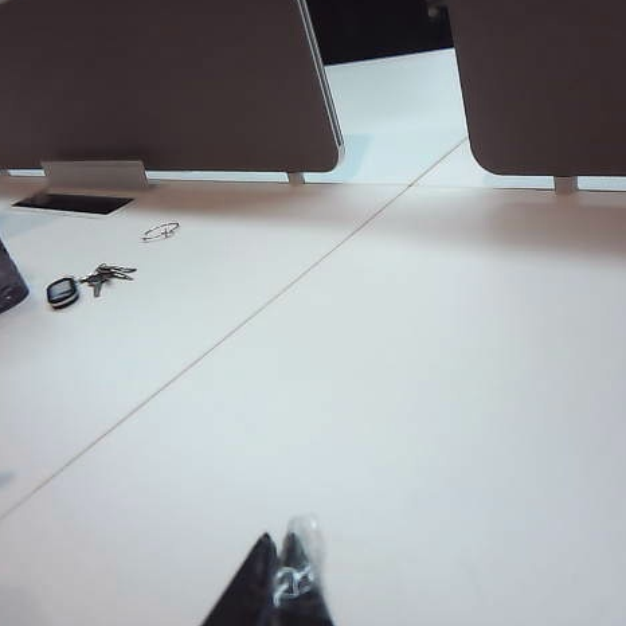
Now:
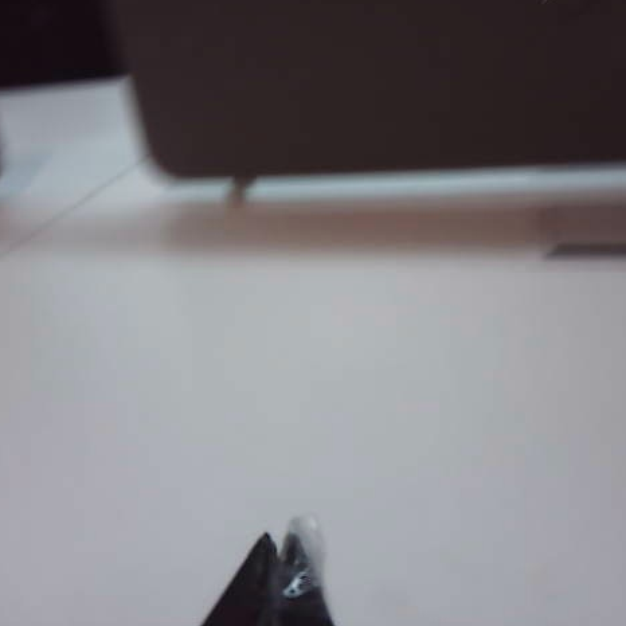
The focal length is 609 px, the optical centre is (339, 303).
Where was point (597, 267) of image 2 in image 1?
out of view
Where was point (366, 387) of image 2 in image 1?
out of view
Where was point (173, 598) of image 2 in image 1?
[548, 606]
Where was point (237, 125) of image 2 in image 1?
[580, 117]
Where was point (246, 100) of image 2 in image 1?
[595, 91]
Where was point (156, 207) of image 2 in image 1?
[481, 194]
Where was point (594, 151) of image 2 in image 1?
out of view
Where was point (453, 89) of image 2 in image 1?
out of view
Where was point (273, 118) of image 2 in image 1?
[623, 110]
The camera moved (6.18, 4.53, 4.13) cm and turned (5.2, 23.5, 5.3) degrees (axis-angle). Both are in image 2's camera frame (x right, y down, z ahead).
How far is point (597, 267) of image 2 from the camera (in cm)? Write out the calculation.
In image 1: out of view, so can't triangulate
Depth by eye: about 44.6 cm
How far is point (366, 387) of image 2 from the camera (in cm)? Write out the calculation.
In image 1: out of view, so can't triangulate
Depth by eye: about 36.4 cm
